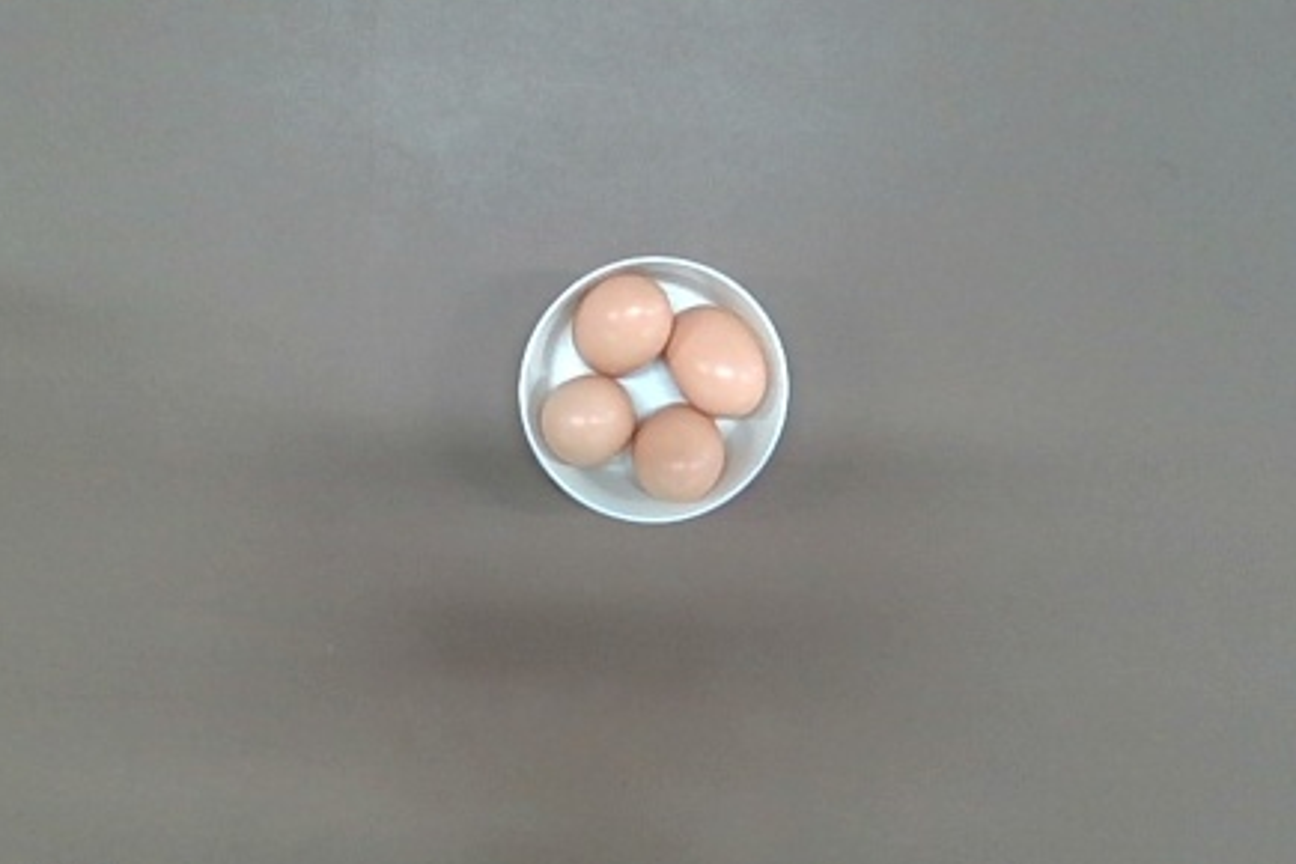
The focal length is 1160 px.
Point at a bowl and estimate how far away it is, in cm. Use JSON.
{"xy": [692, 284], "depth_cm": 54.1}
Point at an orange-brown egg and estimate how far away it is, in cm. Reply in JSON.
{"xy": [677, 442], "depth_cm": 52.2}
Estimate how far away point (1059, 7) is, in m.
0.521
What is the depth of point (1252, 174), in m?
0.535
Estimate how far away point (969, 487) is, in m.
0.574
